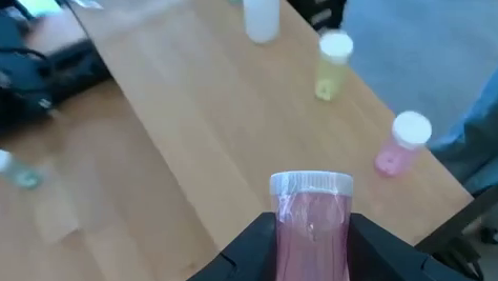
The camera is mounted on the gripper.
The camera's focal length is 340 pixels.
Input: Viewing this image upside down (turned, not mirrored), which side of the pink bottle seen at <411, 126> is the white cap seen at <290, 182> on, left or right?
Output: Right.
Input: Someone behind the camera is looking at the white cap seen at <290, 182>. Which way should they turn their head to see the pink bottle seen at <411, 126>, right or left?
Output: Right.
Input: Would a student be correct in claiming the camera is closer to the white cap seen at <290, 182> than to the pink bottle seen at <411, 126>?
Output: Yes.
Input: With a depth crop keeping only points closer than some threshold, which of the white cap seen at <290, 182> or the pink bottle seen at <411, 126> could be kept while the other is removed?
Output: The white cap.
